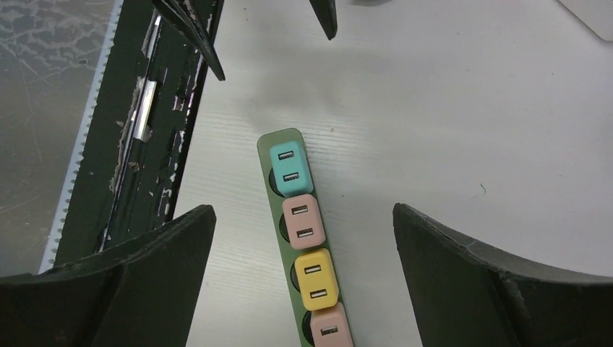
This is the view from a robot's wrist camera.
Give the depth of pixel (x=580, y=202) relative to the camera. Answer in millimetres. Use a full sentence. From the lens, pixel (x=580, y=202) is about 293 mm away.
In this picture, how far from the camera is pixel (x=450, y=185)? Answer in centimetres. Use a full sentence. In this image, the depth of pixel (x=450, y=185) is roughly 30.7 cm.
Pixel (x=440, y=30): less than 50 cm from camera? Yes.
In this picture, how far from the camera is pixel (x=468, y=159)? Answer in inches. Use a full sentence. Seen from the camera, pixel (x=468, y=159) lies at a depth of 12.2 in.
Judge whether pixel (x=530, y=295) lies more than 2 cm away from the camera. Yes.
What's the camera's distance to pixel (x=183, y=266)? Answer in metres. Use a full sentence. Along the camera's viewing axis, pixel (x=183, y=266) is 0.113 m out.
